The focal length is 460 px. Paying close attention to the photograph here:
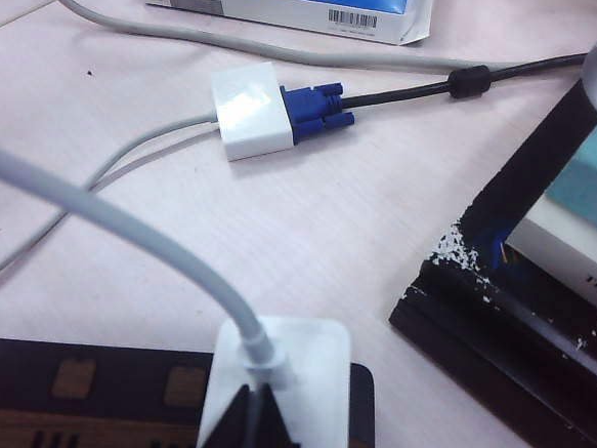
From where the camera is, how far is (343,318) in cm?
20.4

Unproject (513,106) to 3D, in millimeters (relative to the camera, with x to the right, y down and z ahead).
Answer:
(117, -64, 253)

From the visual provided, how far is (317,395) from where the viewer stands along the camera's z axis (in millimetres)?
101

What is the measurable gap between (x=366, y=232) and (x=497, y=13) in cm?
17.4

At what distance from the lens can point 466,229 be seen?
0.551ft

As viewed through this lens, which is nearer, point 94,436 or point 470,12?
point 94,436

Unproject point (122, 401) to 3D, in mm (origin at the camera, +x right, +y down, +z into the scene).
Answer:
(-60, 61, 161)

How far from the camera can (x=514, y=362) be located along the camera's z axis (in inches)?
6.55

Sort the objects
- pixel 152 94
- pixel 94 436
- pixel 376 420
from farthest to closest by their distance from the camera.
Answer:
pixel 152 94 > pixel 376 420 > pixel 94 436

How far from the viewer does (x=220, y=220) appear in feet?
0.74

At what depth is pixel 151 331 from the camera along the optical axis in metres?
0.20

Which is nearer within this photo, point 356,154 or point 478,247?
point 478,247

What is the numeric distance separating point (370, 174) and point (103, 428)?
15.9cm

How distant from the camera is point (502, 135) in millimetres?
245

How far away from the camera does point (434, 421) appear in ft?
0.61

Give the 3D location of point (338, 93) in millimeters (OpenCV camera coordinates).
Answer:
(21, -69, 247)

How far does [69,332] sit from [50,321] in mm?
11

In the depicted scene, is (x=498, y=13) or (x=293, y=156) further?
(x=498, y=13)

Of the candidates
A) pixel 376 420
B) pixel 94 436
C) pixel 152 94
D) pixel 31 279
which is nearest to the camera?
pixel 94 436

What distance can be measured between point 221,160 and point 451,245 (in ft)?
0.42

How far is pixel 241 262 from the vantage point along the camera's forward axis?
0.22 metres

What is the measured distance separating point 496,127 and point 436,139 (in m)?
0.03

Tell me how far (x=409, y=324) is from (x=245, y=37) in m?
0.20
